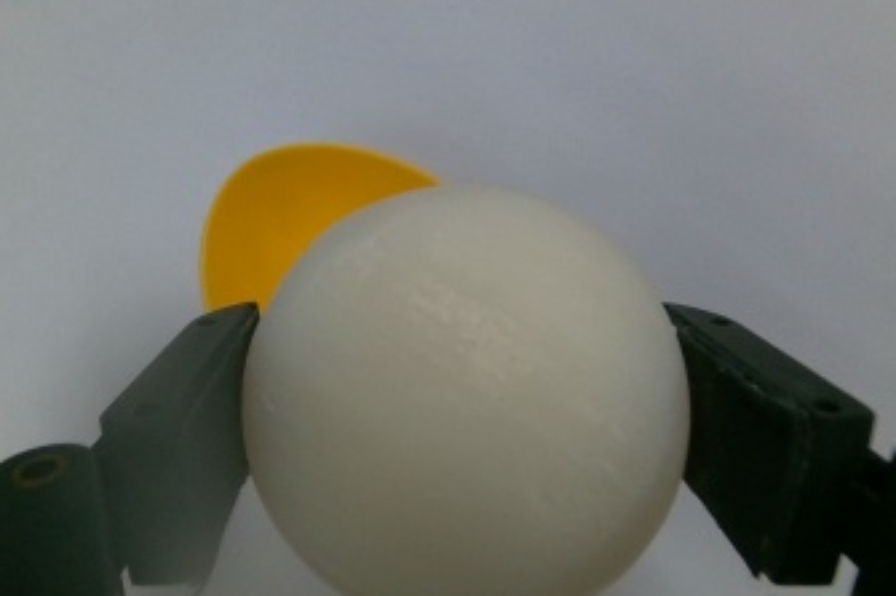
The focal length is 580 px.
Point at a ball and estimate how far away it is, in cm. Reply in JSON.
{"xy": [466, 404], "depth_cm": 7.1}
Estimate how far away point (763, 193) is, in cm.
19.7
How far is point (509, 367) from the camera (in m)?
0.072
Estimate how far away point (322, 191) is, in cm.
16.0
